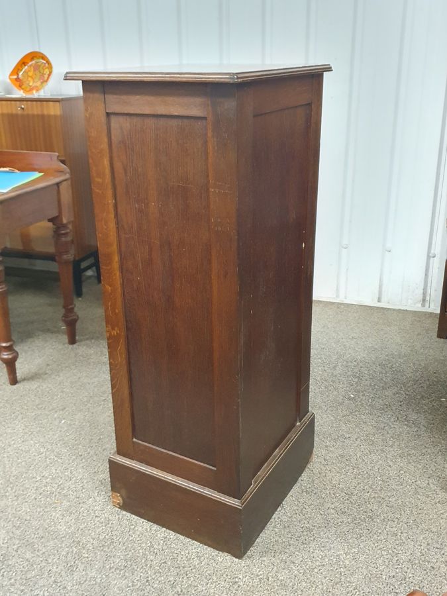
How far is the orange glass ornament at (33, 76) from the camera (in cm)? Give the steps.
Opposite edges: (45, 55), (18, 91)
Physical size ≈ 28.3 cm
Size in pixels = √((45 − 18)² + (91 − 55)²) = 45 px
Focal length ≈ 600 px
Distance = focal length × physical size / size in pixels = 600 × 28.3 / 45 = 377.3 cm
